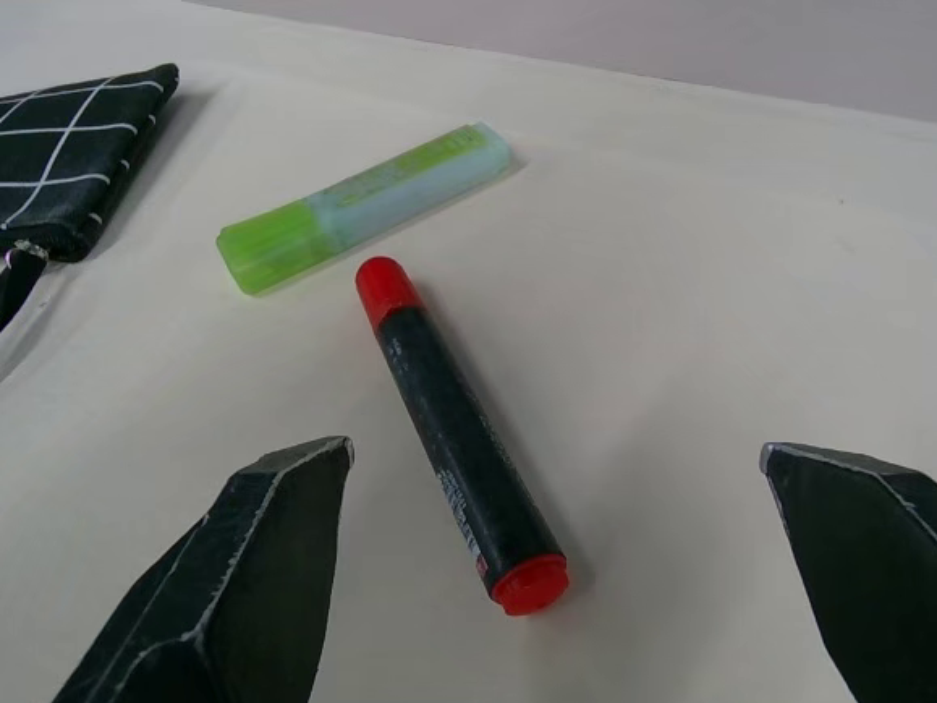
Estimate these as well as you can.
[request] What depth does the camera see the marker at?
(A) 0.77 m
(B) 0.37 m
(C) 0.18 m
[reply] (C)
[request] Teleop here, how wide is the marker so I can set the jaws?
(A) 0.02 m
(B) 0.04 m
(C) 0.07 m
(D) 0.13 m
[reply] (A)
